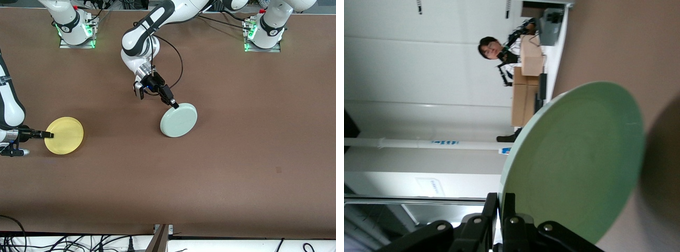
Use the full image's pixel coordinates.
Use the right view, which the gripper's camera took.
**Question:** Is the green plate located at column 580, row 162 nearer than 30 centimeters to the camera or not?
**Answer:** Yes.

